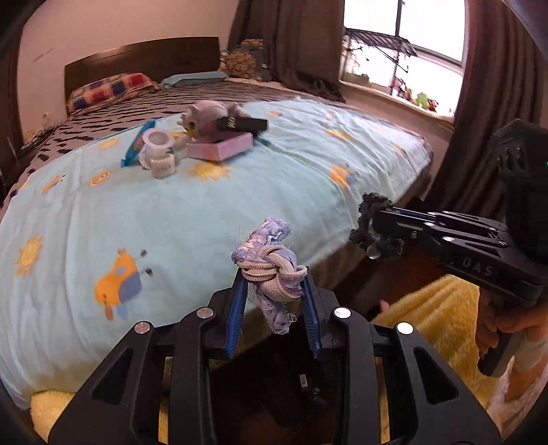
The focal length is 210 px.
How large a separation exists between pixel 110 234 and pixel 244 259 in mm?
158

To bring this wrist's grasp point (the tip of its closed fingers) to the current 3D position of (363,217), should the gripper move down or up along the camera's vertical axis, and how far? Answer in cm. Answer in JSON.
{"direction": "up", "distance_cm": 3.8}

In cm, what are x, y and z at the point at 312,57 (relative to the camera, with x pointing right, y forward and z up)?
(26.3, 111.0, 111.8)

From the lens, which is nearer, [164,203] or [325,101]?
[164,203]

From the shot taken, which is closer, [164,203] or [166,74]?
[164,203]

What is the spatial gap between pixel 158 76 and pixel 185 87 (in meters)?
0.41

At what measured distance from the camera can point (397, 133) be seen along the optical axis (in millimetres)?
569

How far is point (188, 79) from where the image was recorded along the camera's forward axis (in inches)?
49.55

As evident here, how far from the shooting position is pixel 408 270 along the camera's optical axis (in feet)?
2.60

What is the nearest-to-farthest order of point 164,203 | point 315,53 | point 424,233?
point 424,233 → point 164,203 → point 315,53

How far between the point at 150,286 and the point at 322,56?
1.53 m

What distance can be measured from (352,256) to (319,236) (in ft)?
0.36

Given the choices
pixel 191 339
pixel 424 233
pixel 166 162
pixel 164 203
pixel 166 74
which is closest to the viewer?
pixel 191 339

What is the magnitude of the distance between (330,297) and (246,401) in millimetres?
514

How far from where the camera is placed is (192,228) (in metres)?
0.19

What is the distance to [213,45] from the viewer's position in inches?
57.15

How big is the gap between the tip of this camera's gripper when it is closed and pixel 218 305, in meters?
0.05

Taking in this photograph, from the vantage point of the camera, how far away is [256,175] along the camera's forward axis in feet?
0.87

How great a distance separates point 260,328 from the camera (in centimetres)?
21.3

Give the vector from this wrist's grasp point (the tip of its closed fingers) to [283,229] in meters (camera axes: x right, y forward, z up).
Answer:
(0.006, 0.012, 0.029)

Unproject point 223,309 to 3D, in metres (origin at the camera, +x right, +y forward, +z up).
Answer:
(-0.022, 0.083, -0.038)

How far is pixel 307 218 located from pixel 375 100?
130.6 centimetres

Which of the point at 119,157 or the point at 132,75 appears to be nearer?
the point at 119,157

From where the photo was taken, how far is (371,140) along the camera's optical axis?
424mm

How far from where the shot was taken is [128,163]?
10.94 inches

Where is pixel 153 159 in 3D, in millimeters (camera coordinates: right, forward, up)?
(-173, 257, 89)

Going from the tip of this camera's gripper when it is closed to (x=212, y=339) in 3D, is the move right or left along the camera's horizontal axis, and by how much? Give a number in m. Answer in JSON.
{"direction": "left", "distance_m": 0.023}
